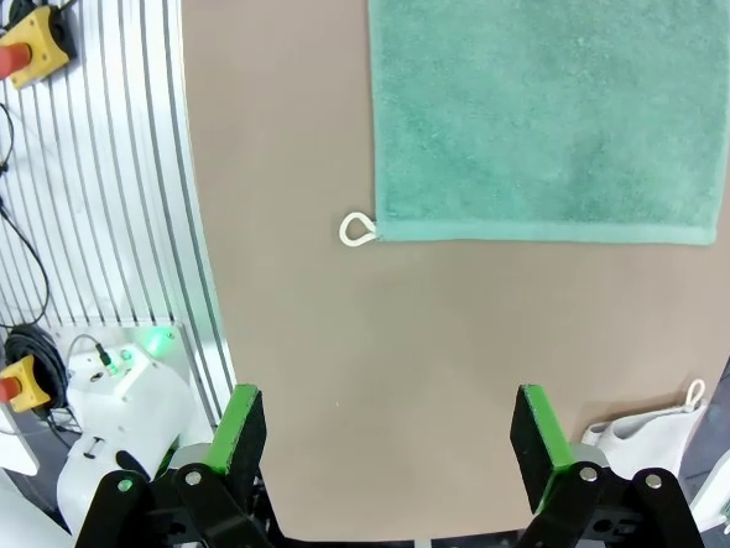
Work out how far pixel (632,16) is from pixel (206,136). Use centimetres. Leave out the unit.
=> 37.1
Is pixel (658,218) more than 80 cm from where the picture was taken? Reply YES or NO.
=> NO.
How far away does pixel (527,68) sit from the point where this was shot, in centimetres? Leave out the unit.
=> 31.1
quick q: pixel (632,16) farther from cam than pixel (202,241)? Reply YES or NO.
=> NO.
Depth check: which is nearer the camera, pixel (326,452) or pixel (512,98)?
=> pixel (512,98)
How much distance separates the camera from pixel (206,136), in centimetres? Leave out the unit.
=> 33.8
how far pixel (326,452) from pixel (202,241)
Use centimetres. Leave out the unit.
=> 28.9
